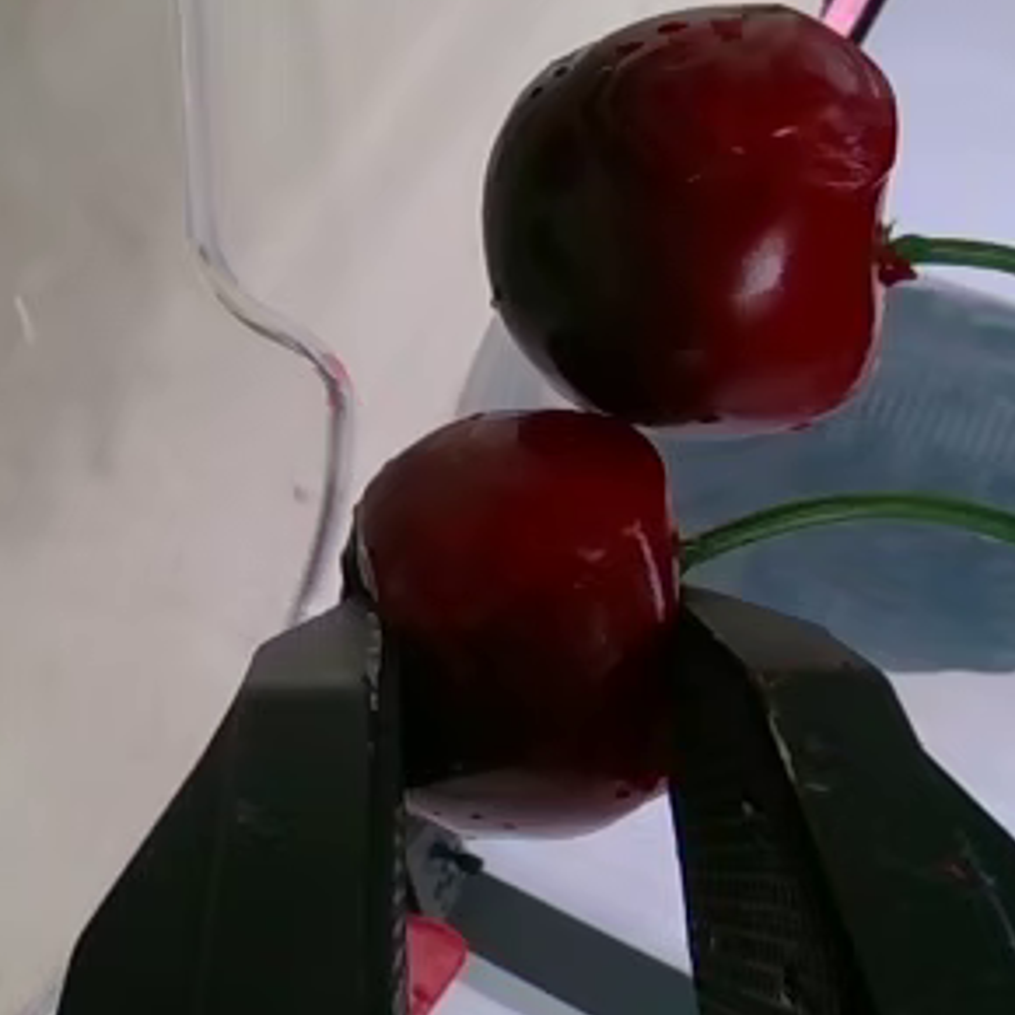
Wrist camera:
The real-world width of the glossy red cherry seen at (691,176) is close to 2.8 centimeters.
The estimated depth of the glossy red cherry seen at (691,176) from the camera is 9.0 centimeters.
